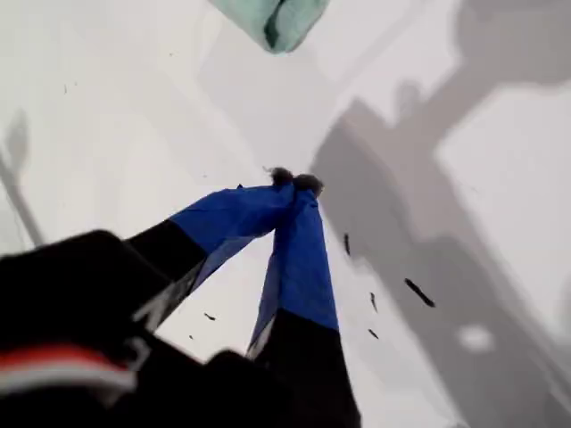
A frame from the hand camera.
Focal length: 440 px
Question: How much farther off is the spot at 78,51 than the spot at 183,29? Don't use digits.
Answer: eight centimetres

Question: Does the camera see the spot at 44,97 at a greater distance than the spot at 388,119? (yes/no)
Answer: yes

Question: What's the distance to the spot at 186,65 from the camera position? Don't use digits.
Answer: twenty-seven centimetres

